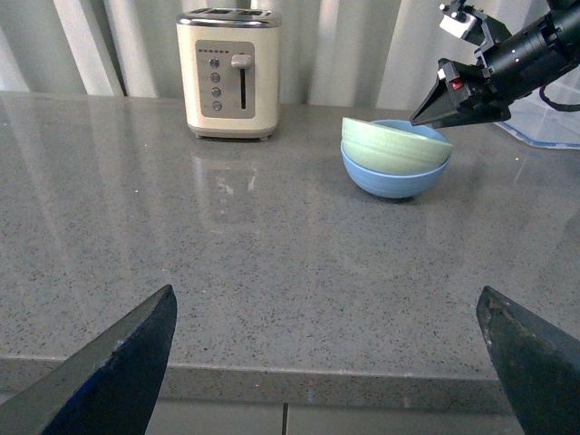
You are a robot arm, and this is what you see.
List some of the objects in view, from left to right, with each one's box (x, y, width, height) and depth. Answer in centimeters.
- cream toaster: [177, 8, 104, 132]; 51.6 cm
- blue bowl: [341, 146, 109, 52]; 43.6 cm
- light green bowl: [342, 118, 111, 57]; 40.5 cm
- blue bowl: [371, 120, 78, 23]; 46.9 cm
- clear plastic tray: [497, 82, 83, 68]; 66.0 cm

